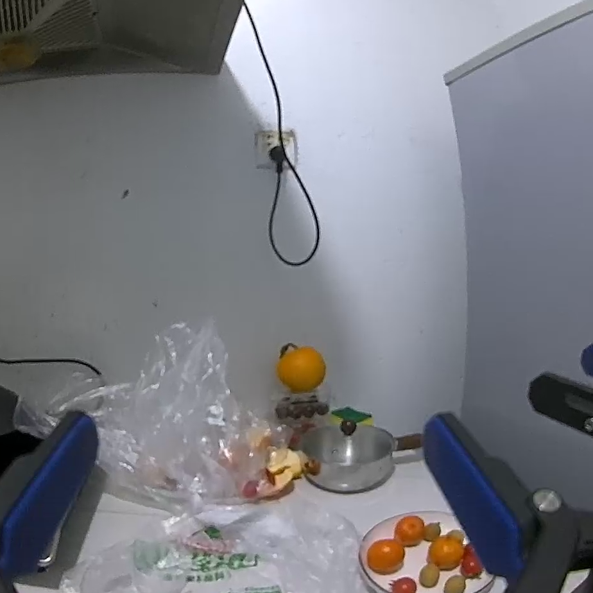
* **the large orange seen at column 300, row 364 span across:** 9.6 cm.
